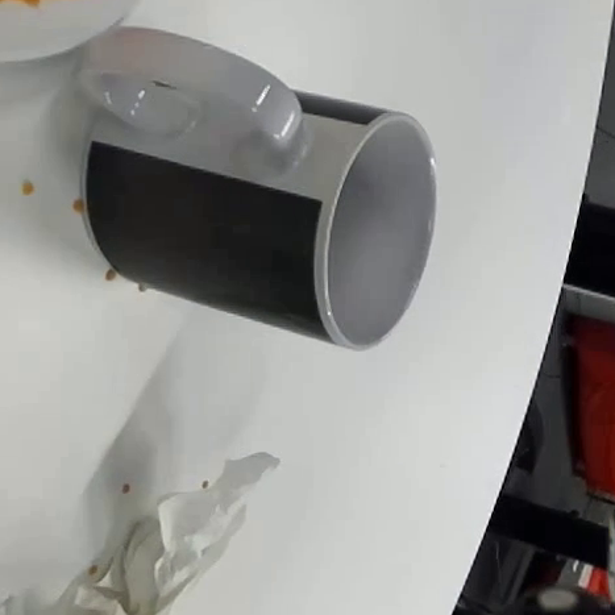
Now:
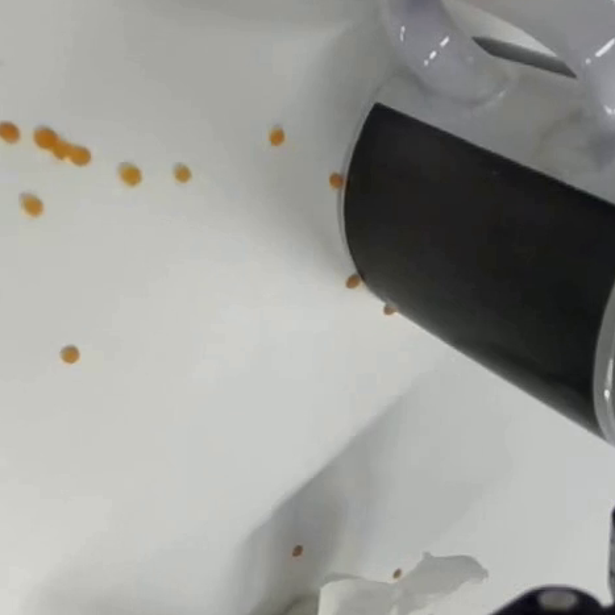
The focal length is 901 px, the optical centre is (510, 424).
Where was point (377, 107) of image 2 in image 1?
[96, 145]
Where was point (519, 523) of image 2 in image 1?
[286, 418]
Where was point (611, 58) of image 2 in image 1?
[268, 104]
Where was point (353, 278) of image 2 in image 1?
[110, 272]
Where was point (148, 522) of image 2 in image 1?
[12, 498]
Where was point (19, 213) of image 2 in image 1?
out of view
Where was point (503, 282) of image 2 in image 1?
[236, 257]
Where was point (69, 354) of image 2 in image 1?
out of view
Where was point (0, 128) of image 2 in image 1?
out of view
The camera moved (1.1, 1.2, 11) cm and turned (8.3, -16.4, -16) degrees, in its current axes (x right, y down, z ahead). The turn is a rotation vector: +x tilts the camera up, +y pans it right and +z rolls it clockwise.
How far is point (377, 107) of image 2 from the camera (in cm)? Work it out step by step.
Match in image 1: (96, 145)
Lens distortion: small
With the camera's turn undone = (96, 145) rotated by (-8.3, 16.4, 16) degrees = (449, 239)
Shift in y = 239 - 107 = 132 px
Pixels from centre = 239 - 424 = -185 px
Depth = (focal length · move down - pixels from centre · move ahead) / shift = (901 · 1.2 - (-185) · 11) / 132 = (1081.2 - (-2035)) / 132 = 3116.2 / 132 = 23.6 cm
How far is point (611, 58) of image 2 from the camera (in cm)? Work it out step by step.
Match in image 1: (268, 104)
Lens distortion: small
With the camera's turn undone = (268, 104) rotated by (-8.3, 16.4, 16) degrees = (606, 233)
Shift in y = 233 - 58 = 175 px
Pixels from centre = 233 - 424 = -191 px
Depth = (focal length · move down - pixels from centre · move ahead) / shift = (901 · 1.2 - (-191) · 11) / 175 = (1081.2 - (-2101)) / 175 = 3182.2 / 175 = 18.2 cm
